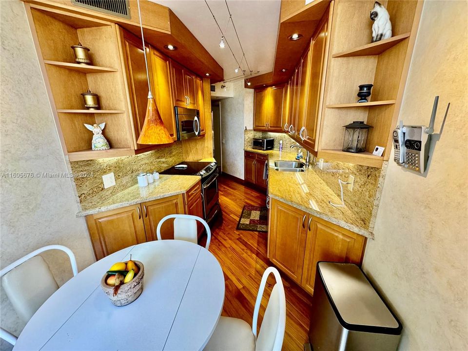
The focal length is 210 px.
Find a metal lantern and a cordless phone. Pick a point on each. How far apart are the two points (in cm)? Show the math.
Metal lantern: at (355, 137), depth ≈ 118.8 cm
Cordless phone: at (399, 145), depth ≈ 91.4 cm
Difference across the image ≈ 9.0 cm
Depth difference = 118.8 - 91.4 = 27.4 cm
Distance = √(difference across the image² + depth difference²) = √(9.0² + 27.4²) = 28.8 cm
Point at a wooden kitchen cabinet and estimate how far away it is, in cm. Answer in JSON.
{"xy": [315, 86], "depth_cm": 137.9}
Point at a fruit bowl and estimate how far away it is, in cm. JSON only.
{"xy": [126, 288], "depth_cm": 81.9}
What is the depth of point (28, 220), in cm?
111.9
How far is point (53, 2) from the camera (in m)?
1.122
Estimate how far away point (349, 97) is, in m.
1.233
